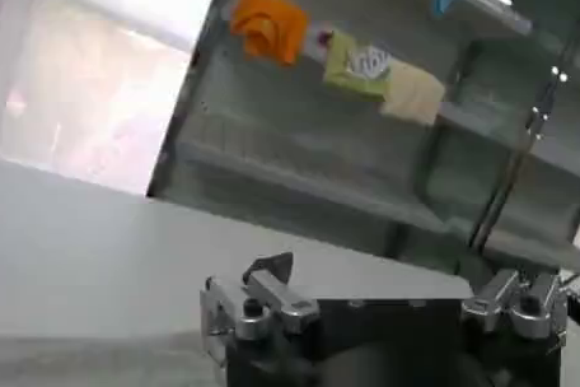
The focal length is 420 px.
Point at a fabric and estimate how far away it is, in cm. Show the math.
Pixel: (269, 19)
Opposite edges: (233, 17), (304, 37)
Size in the image = √((304 - 233)² + (37 - 17)²) = 74 px
Real size ≈ 18.5 cm
Distance from the camera = focal length · real size / size in the image = 420 · 18.5 / 74 = 105.0 cm
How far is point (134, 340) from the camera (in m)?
0.339
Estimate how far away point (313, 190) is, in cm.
121.8
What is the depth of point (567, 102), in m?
1.954
